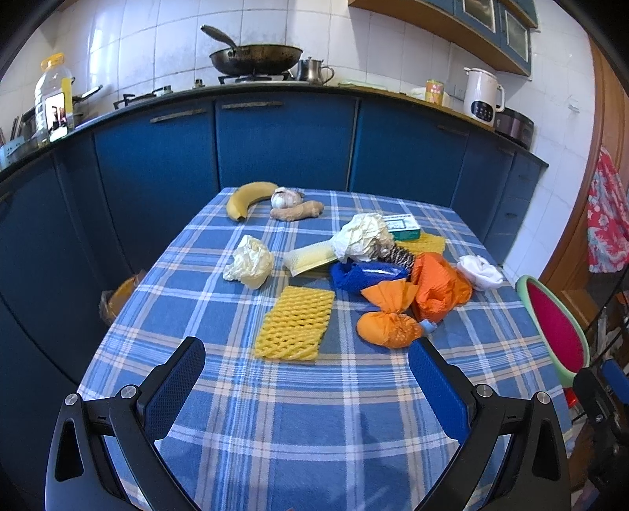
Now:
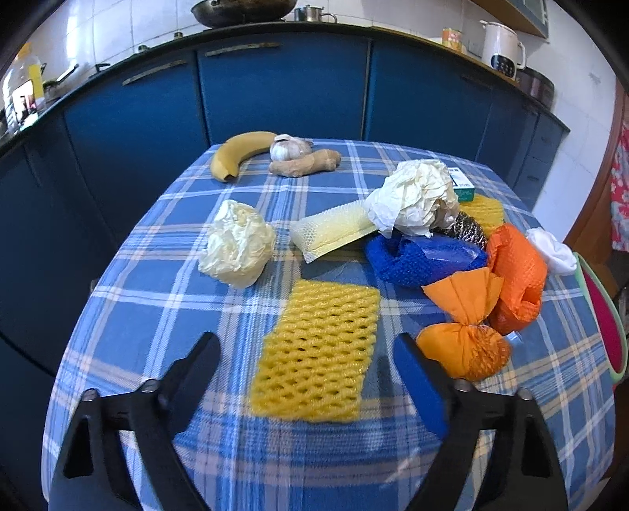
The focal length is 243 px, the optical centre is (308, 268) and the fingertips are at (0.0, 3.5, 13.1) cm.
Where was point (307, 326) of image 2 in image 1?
[289, 310]
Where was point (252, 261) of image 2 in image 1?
[261, 272]
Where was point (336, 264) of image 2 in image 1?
[311, 280]
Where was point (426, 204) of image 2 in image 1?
[365, 241]
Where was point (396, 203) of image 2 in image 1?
[346, 241]
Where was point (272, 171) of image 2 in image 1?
[272, 216]
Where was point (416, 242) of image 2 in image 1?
[359, 265]
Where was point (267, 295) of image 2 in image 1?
[267, 295]
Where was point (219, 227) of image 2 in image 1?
[241, 251]
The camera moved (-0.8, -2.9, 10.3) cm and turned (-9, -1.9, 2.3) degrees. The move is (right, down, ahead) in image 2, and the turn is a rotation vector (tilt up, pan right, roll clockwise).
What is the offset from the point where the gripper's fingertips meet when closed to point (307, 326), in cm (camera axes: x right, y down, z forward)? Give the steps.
Match in image 1: (289, 310)
Lens distortion: small
With the camera's turn undone = (289, 310) rotated by (9, 1.9, -2.3) degrees = (298, 272)
Shift in y = 272 - 326 = -54 px
Pixels from centre = 272 - 268 = 4 px
Depth = (focal length × move down - pixels from centre × move ahead) / shift = (243 × (-2.9) - 4 × 10.3) / (-54) = (-704.7 - 41.2) / (-54) = -745.9 / (-54) = 13.8 cm
Right of the camera = (x - centre x) × depth / focal length = (307 - 308) × 13.8 / 243 = -0.1 cm
Down from the camera = (y - centre y) × depth / focal length = (326 - 268) × 13.8 / 243 = 3.3 cm
From the fingertips = (right, down, depth) - fingertips = (-0.1, 3.3, 13.8) - (0.0, 3.5, 13.1) = (-0.1, -0.2, 0.7) cm
Between the fingers? maybe
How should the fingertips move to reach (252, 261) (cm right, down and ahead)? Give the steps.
Match in image 1: (261, 272)
Lens distortion: small
With the camera's turn undone = (261, 272) rotated by (9, 1.9, -2.3) degrees = (268, 235)
Shift in y = 235 - 261 = -26 px
Pixels from centre = 235 - 268 = -33 px
Depth = (focal length × move down - pixels from centre × move ahead) / shift = (243 × (-2.9) - (-33) × 10.3) / (-26) = (-704.7 - (-339.9)) / (-26) = -364.8 / (-26) = 14.0 cm
Right of the camera = (x - centre x) × depth / focal length = (252 - 308) × 14.0 / 243 = -3.2 cm
Down from the camera = (y - centre y) × depth / focal length = (261 - 268) × 14.0 / 243 = -0.4 cm
From the fingertips = (right, down, depth) - fingertips = (-3.2, -0.4, 14.0) - (0.0, 3.5, 13.1) = (-3.2, -3.9, 0.9) cm
Between the fingers? no
